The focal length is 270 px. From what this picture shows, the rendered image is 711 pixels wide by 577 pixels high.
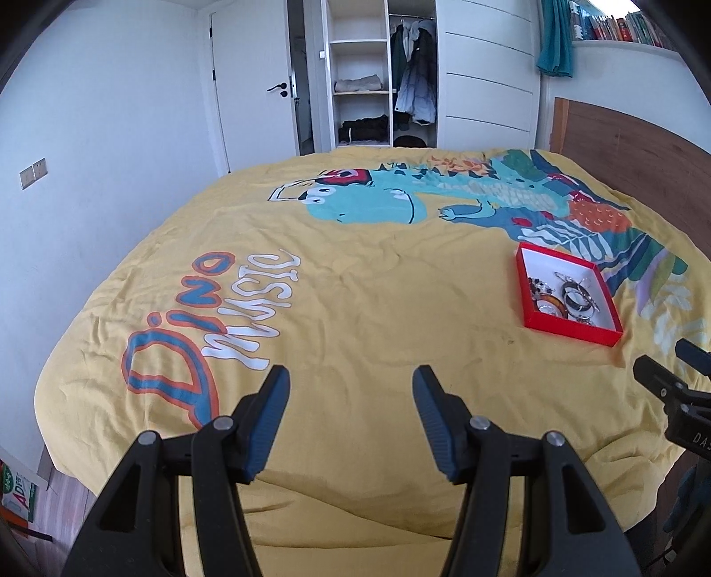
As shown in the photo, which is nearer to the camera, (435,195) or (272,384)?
(272,384)

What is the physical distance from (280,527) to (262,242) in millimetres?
526

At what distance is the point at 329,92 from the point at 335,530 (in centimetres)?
178.8

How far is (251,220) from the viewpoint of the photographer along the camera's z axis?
0.654m

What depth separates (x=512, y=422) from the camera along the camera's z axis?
0.252 meters

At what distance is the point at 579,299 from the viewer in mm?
391

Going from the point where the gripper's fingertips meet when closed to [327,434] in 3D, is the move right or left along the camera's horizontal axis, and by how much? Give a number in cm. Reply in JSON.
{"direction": "left", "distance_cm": 2.6}

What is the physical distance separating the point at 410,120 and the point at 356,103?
44.2 cm

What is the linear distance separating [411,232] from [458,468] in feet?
1.822

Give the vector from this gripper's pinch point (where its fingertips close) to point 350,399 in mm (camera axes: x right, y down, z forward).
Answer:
(-1, 78, 163)

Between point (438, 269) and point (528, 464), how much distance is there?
0.442m

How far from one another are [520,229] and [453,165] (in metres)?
0.584

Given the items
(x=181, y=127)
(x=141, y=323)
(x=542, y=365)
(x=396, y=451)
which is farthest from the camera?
(x=181, y=127)

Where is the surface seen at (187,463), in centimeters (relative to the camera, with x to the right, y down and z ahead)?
(-5.1, 5.1, 6.2)

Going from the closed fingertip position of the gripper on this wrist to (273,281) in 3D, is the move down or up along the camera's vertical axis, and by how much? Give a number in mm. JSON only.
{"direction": "up", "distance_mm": 67}

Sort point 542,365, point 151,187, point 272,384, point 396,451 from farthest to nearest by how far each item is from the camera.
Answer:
point 151,187 > point 542,365 > point 396,451 > point 272,384

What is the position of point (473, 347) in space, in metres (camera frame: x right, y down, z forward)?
(0.164, 0.065, 0.340)

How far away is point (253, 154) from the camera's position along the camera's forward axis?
1910mm

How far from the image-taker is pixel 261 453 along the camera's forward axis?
0.074m

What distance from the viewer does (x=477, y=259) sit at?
494mm

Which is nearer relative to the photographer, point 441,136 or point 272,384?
point 272,384

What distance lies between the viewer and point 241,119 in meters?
1.714

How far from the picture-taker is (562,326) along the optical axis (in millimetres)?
334

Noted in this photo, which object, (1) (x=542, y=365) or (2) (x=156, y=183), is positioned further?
(2) (x=156, y=183)

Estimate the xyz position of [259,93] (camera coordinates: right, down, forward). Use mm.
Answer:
(-682, -1521, 1503)

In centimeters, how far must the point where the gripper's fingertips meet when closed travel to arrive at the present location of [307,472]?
17.5

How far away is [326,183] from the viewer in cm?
84.7
